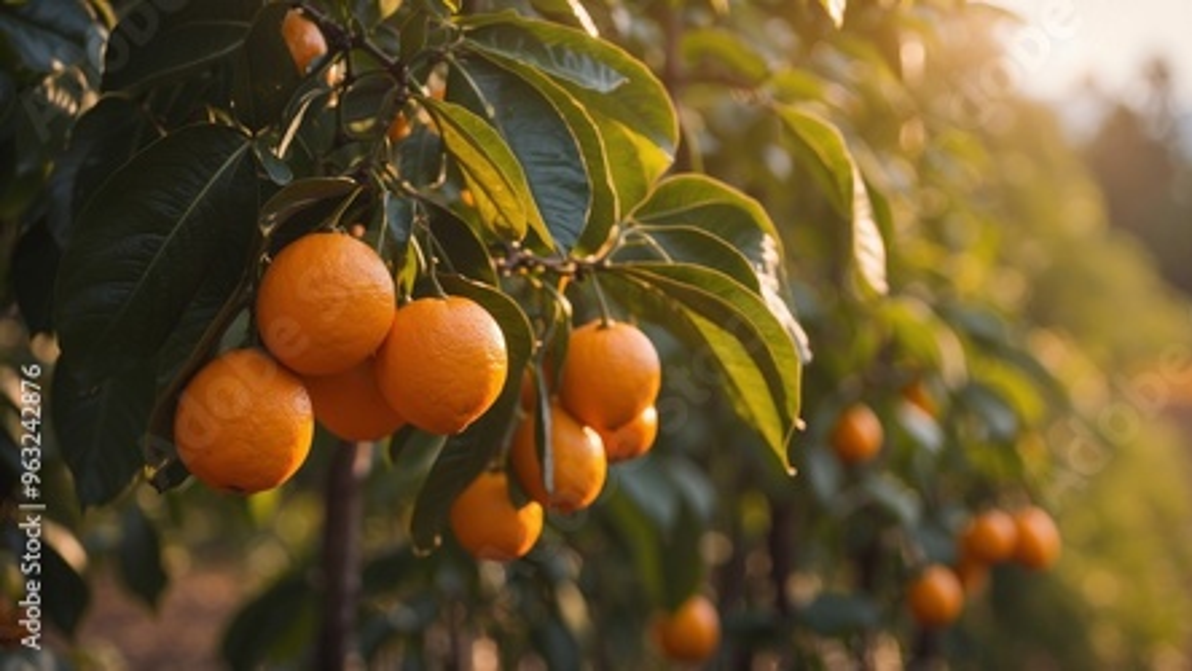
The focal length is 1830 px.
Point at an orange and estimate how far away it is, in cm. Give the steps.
Position in the image: (242, 422)
Edge pixels: (224, 489), (264, 352)
Size in pixels = √((264 - 224)² + (489 - 352)²) = 143 px
Real size ≈ 7.3 cm
Distance = focal length · real size / size in pixels = 1830 · 7.3 / 143 = 93.4 cm
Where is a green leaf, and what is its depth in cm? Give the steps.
Position in the image: (484, 428)
Edge pixels: (430, 548), (511, 299)
Size in pixels = √((511 - 430)² + (548 - 299)²) = 262 px
Real size ≈ 15.3 cm
Distance = focal length · real size / size in pixels = 1830 · 15.3 / 262 = 106.9 cm
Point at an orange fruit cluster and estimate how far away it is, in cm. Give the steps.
Position in the image: (334, 366)
Edge pixels: (175, 425), (487, 312)
Size in pixels = √((487 - 175)² + (425 - 312)²) = 332 px
Real size ≈ 16.9 cm
Distance = focal length · real size / size in pixels = 1830 · 16.9 / 332 = 93.2 cm
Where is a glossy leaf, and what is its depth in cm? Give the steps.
Position in the image: (154, 245)
Edge pixels: (68, 363), (234, 132)
Size in pixels = √((234 - 68)² + (363 - 132)²) = 284 px
Real size ≈ 14.8 cm
Distance = focal length · real size / size in pixels = 1830 · 14.8 / 284 = 95.4 cm
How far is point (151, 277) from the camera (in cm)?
94.8
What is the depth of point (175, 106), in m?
1.103
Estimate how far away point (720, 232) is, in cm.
115.2
